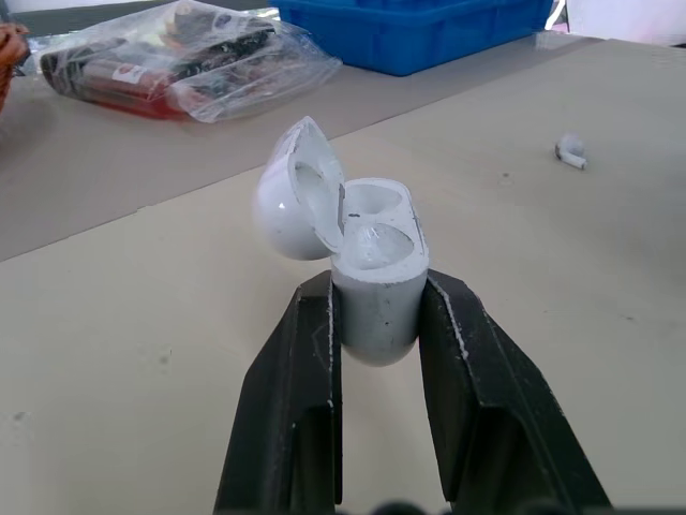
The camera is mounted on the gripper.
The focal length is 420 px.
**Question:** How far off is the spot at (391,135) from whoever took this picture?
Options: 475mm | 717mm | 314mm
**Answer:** 314mm

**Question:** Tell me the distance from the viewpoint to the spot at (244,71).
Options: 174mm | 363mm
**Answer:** 363mm

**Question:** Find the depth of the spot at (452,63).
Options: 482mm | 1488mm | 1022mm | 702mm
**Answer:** 482mm

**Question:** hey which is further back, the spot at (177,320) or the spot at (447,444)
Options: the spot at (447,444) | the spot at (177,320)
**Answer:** the spot at (177,320)

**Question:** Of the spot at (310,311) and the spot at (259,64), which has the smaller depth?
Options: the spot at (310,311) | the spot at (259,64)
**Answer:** the spot at (310,311)

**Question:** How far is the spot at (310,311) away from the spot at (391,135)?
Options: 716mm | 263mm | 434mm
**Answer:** 263mm

